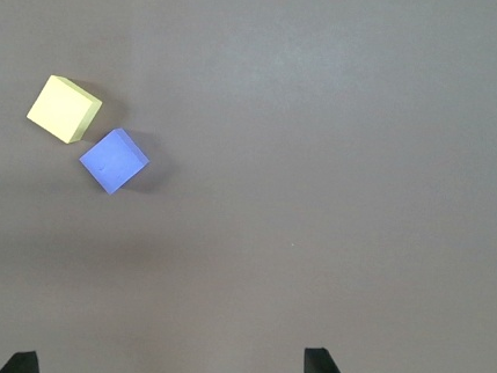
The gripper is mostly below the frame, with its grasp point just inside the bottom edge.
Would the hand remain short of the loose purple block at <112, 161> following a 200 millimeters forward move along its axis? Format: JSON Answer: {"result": true}
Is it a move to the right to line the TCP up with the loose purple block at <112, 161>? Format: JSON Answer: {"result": false}
